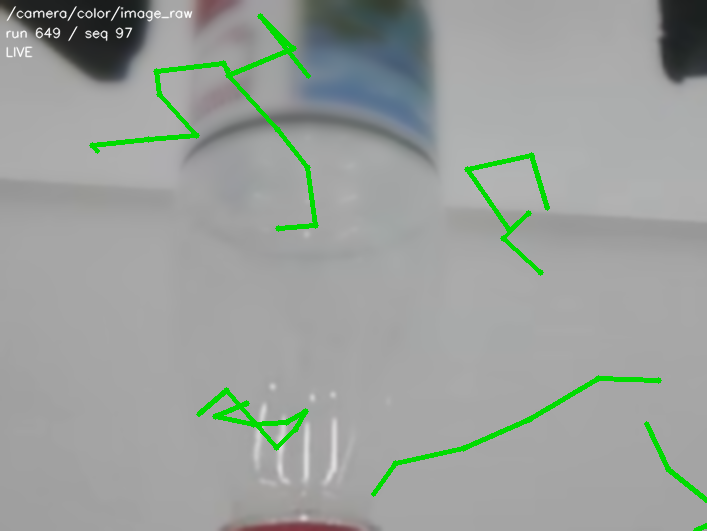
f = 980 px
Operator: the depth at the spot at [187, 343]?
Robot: 0.467 meters
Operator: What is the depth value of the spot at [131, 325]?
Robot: 0.469 meters
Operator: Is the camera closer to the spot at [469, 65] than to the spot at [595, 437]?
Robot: Yes
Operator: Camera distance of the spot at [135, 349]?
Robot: 0.464 meters
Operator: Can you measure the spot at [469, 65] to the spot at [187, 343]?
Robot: 0.187 meters
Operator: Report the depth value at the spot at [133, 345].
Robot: 0.465 meters
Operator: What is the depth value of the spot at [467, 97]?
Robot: 0.408 meters
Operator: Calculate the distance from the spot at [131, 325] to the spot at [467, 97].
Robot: 0.191 meters
